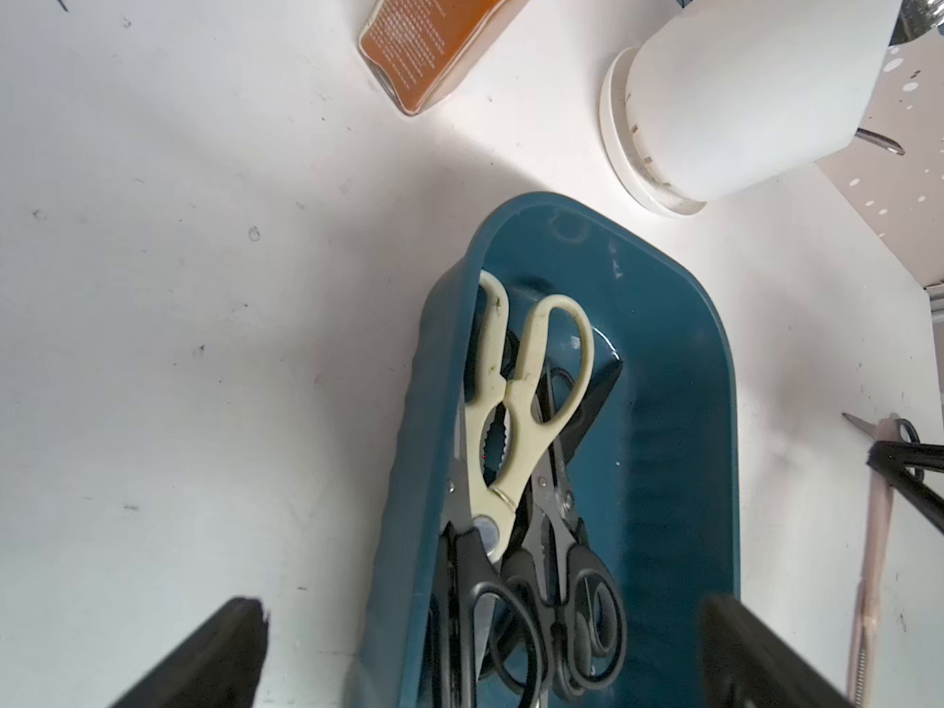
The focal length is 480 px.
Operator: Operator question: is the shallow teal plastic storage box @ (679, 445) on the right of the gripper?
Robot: yes
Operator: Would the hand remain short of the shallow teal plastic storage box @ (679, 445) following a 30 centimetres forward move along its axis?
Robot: no
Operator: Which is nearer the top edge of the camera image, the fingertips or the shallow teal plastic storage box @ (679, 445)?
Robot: the shallow teal plastic storage box @ (679, 445)
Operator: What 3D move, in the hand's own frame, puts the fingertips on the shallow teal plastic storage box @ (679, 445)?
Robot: 10.5 centimetres right, 7.2 centimetres down, 14.3 centimetres forward
